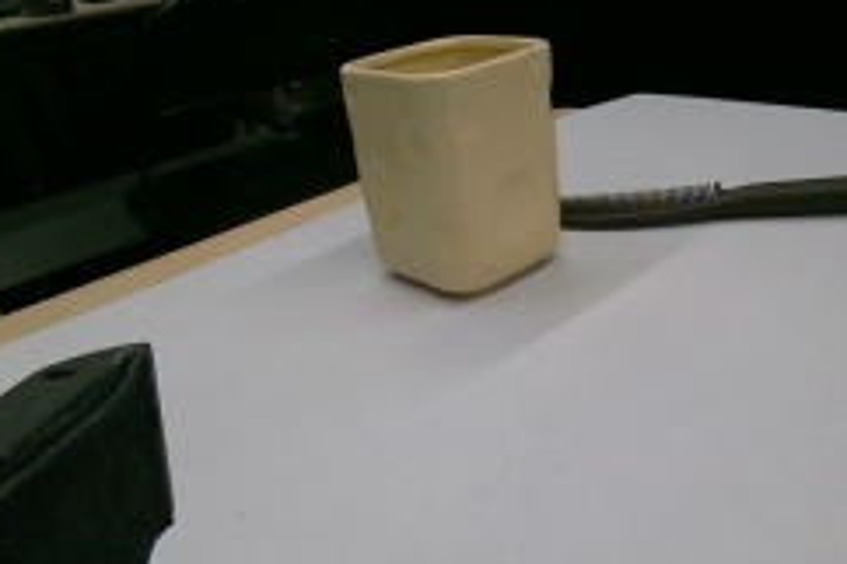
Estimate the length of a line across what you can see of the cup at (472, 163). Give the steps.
Actual span ≈ 9.5 cm
Endpoints: (362, 179), (553, 152)
Apparent span = sqrt((553 - 362)^2 + (179 - 152)^2) = 193 px
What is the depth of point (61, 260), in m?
1.555
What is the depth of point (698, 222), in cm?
44.0
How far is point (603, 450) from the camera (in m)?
0.274
